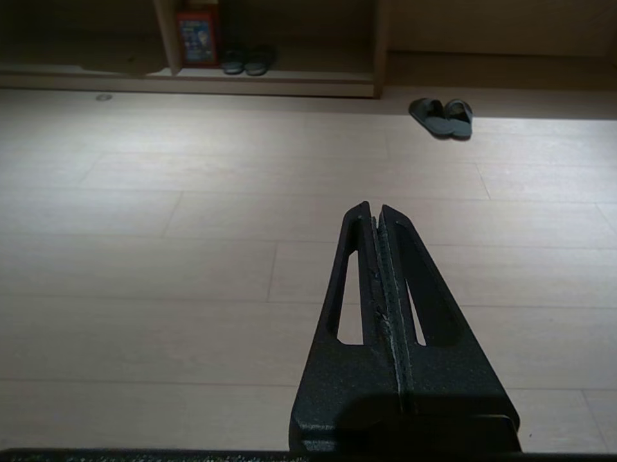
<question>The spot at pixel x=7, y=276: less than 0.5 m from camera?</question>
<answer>No.</answer>
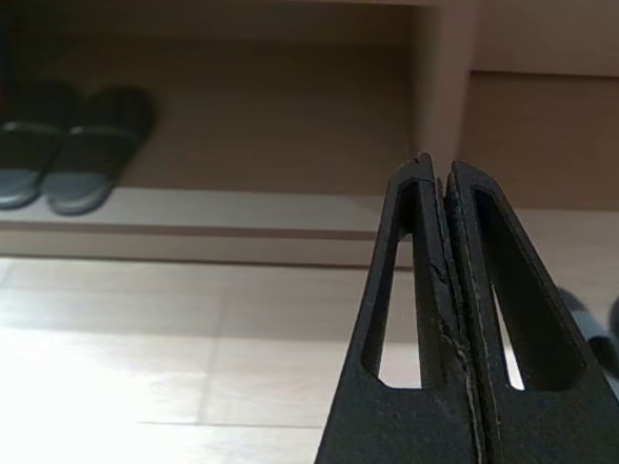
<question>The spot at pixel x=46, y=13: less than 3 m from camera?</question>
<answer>Yes.</answer>
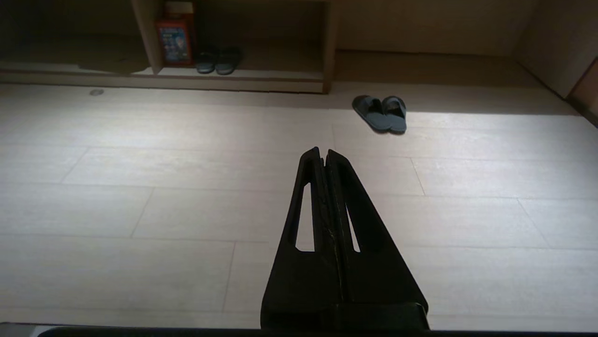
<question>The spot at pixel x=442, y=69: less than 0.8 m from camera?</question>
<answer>No.</answer>
